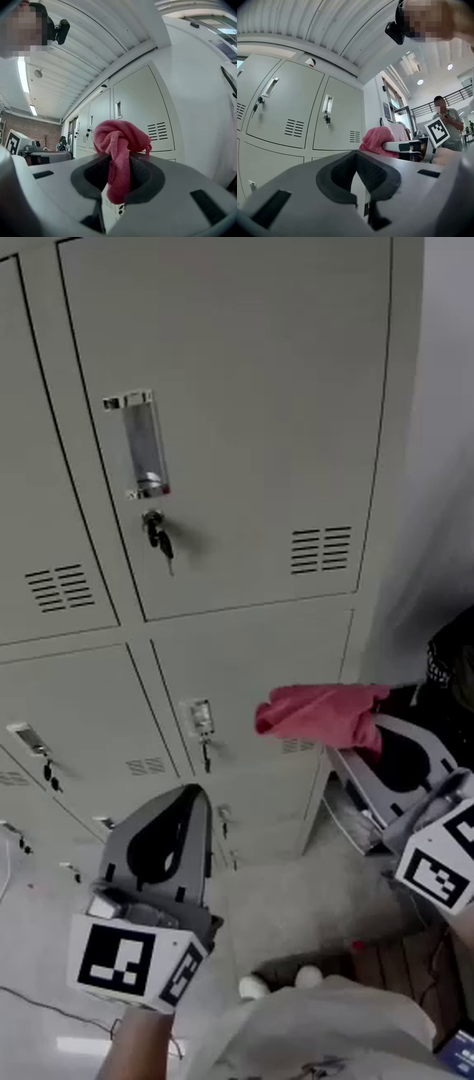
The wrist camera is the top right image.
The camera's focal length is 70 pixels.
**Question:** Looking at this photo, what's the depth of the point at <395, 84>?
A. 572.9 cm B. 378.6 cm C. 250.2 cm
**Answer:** B

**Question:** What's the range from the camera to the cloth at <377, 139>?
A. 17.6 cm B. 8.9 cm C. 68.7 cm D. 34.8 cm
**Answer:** A

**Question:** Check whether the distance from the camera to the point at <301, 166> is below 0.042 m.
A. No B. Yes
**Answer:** A

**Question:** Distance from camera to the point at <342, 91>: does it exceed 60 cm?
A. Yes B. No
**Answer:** B

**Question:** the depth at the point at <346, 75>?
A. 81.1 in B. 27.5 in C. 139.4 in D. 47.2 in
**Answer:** D

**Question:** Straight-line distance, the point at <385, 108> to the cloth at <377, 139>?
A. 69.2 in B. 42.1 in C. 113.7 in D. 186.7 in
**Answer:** A

